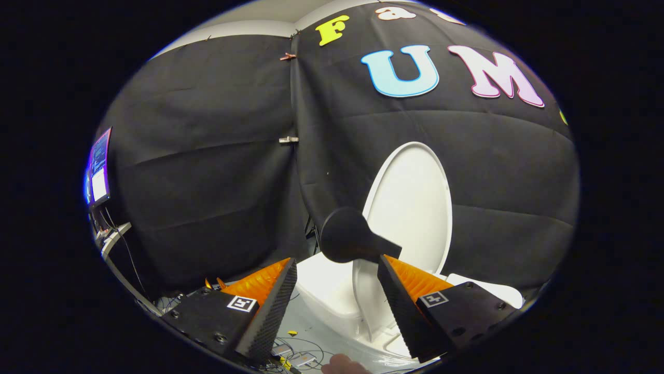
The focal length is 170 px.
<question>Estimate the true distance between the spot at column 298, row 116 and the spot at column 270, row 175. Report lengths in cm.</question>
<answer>Close to 48.9 cm.</answer>
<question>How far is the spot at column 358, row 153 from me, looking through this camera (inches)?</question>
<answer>About 34.7 in from the camera.</answer>
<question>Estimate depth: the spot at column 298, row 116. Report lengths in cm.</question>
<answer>I'd estimate 102.0 cm.</answer>
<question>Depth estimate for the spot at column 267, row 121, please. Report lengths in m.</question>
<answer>Roughly 0.911 m from the viewpoint.</answer>
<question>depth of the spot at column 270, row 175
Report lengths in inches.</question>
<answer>Depth: 40.2 in.</answer>
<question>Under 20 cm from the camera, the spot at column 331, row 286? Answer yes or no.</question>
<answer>no</answer>
